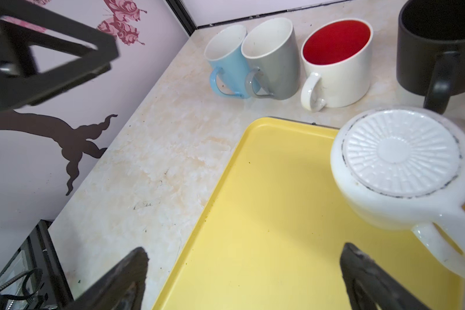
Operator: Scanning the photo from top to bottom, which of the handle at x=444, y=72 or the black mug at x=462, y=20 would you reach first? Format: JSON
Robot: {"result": "the black mug"}
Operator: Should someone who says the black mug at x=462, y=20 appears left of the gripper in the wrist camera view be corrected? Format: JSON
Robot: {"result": "yes"}
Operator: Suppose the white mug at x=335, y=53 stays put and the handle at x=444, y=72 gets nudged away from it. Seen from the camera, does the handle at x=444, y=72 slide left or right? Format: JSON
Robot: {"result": "right"}
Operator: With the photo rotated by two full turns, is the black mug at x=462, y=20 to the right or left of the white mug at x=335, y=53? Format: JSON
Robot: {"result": "right"}
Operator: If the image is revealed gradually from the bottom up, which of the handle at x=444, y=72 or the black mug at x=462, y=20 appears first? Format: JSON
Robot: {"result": "the handle"}
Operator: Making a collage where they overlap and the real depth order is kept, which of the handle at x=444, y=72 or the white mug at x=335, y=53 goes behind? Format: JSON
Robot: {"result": "the white mug"}
